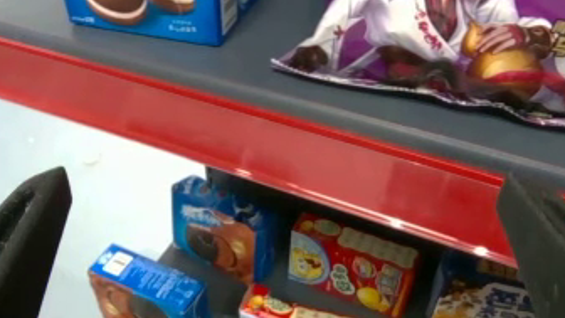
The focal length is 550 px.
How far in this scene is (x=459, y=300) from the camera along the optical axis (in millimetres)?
530

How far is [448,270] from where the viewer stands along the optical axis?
1.742ft

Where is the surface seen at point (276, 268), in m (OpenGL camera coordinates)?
(-0.007, -0.135, -0.668)

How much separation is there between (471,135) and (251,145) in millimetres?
110

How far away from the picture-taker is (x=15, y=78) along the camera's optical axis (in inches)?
13.87

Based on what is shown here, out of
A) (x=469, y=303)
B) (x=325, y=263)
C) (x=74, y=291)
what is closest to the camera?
(x=469, y=303)

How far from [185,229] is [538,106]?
0.475 metres

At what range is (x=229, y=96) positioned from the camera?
30.4 cm

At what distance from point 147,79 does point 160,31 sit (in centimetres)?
4.0

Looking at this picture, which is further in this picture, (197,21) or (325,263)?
(325,263)

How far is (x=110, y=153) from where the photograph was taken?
1.620m

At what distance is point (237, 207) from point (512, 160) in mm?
403

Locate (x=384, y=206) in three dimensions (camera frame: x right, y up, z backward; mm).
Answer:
(50, -24, -276)

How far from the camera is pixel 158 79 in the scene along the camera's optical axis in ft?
1.044

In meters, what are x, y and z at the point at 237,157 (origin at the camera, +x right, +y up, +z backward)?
(-0.024, 0.000, -0.304)

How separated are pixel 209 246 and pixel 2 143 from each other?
4.167ft

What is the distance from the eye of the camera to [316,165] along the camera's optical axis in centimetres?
28.6

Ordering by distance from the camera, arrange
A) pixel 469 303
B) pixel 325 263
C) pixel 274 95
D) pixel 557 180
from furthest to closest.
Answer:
1. pixel 325 263
2. pixel 469 303
3. pixel 274 95
4. pixel 557 180

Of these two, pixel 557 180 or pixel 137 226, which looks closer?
pixel 557 180

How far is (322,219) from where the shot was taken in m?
0.606

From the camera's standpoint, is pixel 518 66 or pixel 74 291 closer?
pixel 518 66

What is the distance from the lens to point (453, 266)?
531mm

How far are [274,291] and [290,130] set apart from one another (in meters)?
0.395
